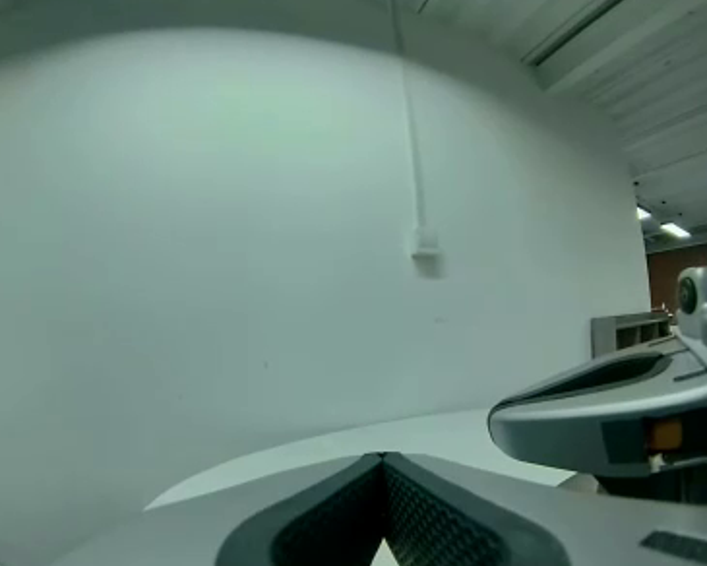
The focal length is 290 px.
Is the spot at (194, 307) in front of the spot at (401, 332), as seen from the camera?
Yes
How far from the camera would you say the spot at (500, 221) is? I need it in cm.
108.7
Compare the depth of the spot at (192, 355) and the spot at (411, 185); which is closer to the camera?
spot at (192, 355)
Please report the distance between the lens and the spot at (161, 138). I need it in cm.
78.1
